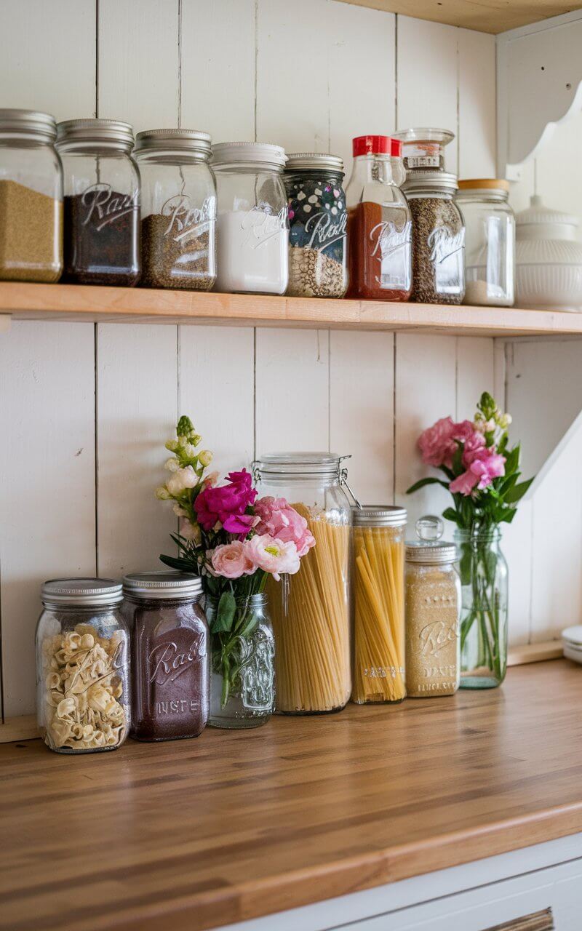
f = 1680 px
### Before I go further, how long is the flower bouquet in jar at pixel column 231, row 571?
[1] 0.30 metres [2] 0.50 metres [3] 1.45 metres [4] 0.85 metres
1

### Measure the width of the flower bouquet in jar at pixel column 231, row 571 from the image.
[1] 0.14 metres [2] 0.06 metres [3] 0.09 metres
1

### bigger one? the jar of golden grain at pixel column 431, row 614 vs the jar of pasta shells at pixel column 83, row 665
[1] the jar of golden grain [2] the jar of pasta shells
1

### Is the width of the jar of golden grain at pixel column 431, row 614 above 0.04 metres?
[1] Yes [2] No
1

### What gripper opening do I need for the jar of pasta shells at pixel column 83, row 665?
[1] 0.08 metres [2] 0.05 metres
1

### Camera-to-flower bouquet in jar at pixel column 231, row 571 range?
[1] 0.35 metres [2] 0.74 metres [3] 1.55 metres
3

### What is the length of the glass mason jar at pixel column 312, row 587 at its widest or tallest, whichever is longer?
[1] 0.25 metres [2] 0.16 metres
1

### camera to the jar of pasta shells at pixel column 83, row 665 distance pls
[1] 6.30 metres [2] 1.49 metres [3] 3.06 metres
2

